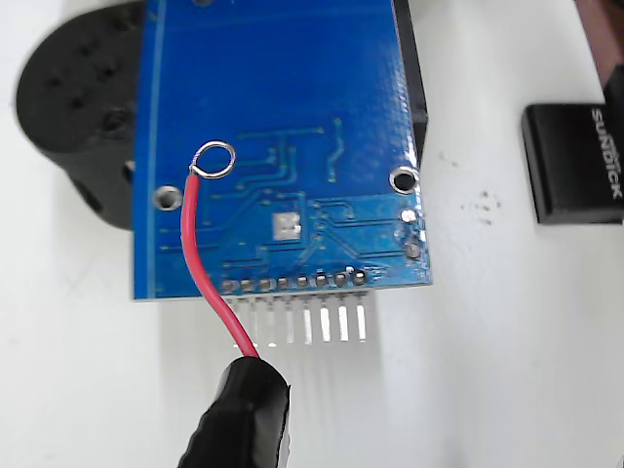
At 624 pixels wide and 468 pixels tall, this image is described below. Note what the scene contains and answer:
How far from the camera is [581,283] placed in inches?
10.54

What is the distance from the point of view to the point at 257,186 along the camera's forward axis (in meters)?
0.200

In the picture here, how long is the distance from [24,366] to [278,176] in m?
0.158

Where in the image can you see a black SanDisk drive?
[575,161]

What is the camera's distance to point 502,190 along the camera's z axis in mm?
283

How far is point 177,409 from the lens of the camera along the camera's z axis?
261mm

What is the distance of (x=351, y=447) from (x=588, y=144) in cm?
16.1

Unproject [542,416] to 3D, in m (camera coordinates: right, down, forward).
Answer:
(0.086, 0.073, 0.250)

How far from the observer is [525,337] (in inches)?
10.29

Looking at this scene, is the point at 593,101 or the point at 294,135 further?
the point at 593,101

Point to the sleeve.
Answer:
(239, 419)

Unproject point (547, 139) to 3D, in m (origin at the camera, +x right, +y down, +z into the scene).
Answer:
(0.093, -0.041, 0.272)

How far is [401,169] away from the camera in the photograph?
20.0cm

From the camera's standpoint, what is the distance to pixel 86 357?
0.881ft

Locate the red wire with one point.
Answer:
[194,261]

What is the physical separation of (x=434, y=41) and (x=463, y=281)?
0.384 ft

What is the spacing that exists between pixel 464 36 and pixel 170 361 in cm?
20.1

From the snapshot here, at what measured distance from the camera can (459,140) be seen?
29.1 cm

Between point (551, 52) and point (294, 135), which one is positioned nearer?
point (294, 135)

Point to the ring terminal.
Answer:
[214, 159]
